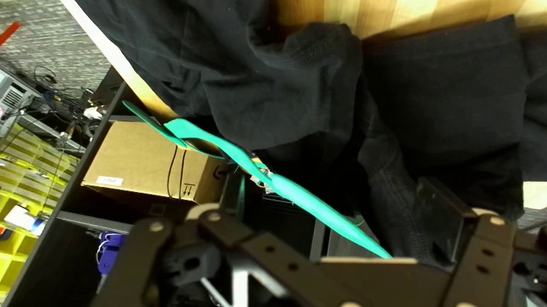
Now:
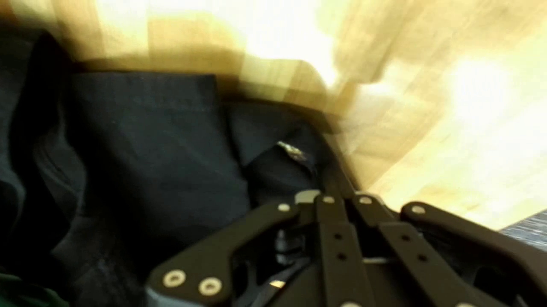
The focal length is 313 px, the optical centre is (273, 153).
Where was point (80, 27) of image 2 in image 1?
[376, 13]
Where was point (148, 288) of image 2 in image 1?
on the gripper
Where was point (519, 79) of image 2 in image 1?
out of view
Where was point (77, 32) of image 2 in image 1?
[372, 18]
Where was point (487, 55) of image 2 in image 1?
out of view
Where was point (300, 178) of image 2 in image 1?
out of view
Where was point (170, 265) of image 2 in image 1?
on the gripper
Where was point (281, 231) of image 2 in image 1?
on the gripper
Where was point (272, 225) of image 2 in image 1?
on the gripper
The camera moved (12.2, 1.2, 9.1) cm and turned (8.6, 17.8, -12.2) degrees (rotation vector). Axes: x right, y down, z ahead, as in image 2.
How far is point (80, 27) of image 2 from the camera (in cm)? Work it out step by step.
Same point in image 1: (376, 13)
Lens distortion: small
Without the rotation = (376, 13) rotated by (-8.6, -17.8, 12.2) degrees = (293, 85)
Shift in x = 293 − 80 = 213 px
Pixels from centre = 293 − 273 = 20 px
Depth = (focal length × move right − pixels from centre × move ahead) / shift = (313 × 12.2 − 20 × 9.1) / 213 = (3818.6 − 182) / 213 = 3636.6 / 213 = 17.1 cm
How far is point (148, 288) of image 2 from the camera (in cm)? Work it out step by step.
Same point in image 1: it moves with the camera, so can't triangulate
Estimated depth ≈ 7.8 cm
